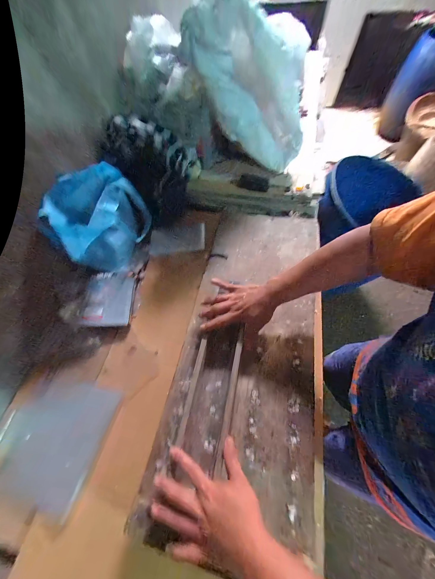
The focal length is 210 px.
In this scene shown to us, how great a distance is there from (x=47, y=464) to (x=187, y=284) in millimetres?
509

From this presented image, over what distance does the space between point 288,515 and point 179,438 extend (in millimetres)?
213

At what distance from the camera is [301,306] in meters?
0.51

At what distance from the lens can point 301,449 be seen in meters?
0.39

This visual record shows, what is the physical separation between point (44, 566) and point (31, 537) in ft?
0.18

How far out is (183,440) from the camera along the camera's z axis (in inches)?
15.39

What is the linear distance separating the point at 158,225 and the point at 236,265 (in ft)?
1.12

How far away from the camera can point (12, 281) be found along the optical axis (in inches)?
20.64

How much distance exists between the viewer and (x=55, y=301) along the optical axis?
22.18 inches

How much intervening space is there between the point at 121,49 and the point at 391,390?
3.306ft

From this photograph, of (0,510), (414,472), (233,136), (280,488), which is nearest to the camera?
(414,472)

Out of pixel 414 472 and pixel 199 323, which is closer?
pixel 414 472

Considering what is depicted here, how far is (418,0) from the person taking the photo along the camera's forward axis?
151.5 cm

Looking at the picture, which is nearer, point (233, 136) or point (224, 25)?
point (224, 25)

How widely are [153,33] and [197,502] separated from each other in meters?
1.06

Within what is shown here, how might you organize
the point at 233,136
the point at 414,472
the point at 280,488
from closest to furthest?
the point at 414,472 < the point at 280,488 < the point at 233,136

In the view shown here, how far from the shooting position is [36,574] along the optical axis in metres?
0.36

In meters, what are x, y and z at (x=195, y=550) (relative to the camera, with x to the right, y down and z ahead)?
(-0.031, 0.367, 0.294)

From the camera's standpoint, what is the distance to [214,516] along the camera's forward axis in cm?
29.8

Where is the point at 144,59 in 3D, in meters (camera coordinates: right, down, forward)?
(-0.201, -0.639, 0.580)

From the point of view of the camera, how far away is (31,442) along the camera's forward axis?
1.550 ft

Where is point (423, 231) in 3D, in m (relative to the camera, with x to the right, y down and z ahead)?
(0.257, -0.072, 0.261)

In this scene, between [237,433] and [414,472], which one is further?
[237,433]
